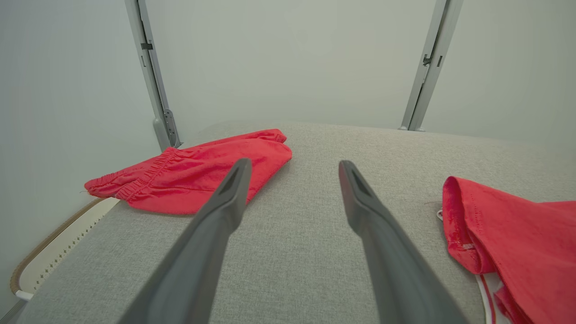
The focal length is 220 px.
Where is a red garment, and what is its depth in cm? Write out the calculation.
Location: (168, 185)
Edges: (96, 196), (287, 160)
Size in the image = √((287 − 96)² + (196 − 160)²) = 194 px
True size ≈ 27.9 cm
Distance = focal length × true size / size in the image = 220 × 27.9 / 194 = 31.6 cm
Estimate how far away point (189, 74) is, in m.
0.847
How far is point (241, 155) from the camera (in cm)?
30.4
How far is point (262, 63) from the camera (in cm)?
79.9
